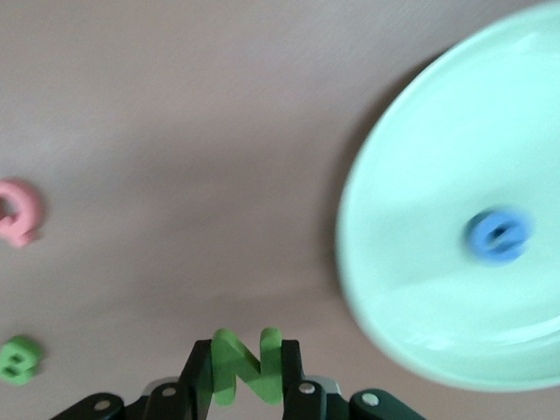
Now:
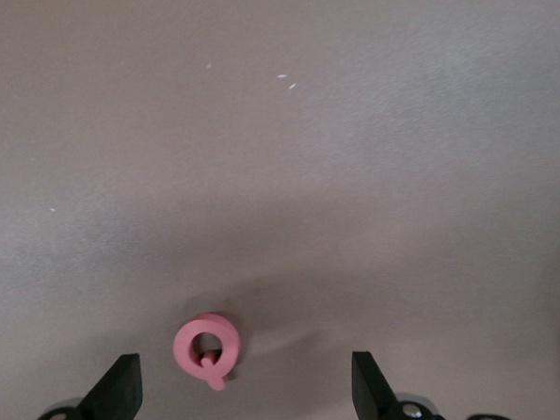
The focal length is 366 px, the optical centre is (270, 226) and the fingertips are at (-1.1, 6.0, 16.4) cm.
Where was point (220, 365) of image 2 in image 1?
[16, 227]
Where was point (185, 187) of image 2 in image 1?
out of view
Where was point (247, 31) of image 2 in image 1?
out of view
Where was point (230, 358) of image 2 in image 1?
[25, 222]
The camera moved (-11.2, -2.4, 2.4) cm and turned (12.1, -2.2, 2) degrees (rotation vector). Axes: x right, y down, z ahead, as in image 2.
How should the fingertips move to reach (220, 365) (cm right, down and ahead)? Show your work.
Match in image 1: (16, 227)
Lens distortion: small
Without the rotation = (16, 227) rotated by (-12.1, 2.2, -2) degrees = (32, 313)
Shift in x = 32 - 220 = -188 px
Pixels from centre = 32 - 270 = -238 px
Depth = (focal length * move right - pixels from centre * move ahead) / shift = (366 * (-11.2) - (-238) * 2.4) / (-188) = (-4099.2 - (-571.2)) / (-188) = -3528 / (-188) = 18.8 cm
Right of the camera = (x - centre x) * depth / focal length = (220 - 270) * 18.8 / 366 = -2.6 cm
Down from the camera = (y - centre y) * depth / focal length = (365 - 226) * 18.8 / 366 = 7.1 cm
From the fingertips = (right, down, depth) - fingertips = (-2.6, 7.1, 18.8) - (-1.1, 6.0, 16.4) = (-1.5, 1.1, 2.4) cm
Is that point where the fingertips would close? no
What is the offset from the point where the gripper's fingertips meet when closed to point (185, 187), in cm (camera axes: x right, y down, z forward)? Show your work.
Match in image 1: out of view, so can't triangulate
Depth by eye ~ 18.3 cm
Right of the camera = (x - centre x) * depth / focal length = (185 - 270) * 18.3 / 366 = -4.2 cm
Down from the camera = (y - centre y) * depth / focal length = (187 - 226) * 18.3 / 366 = -2.0 cm
From the fingertips = (right, down, depth) - fingertips = (-4.2, -2.0, 18.3) - (-1.1, 6.0, 16.4) = (-3.1, -8.0, 1.9) cm
Is that point where the fingertips would close? no
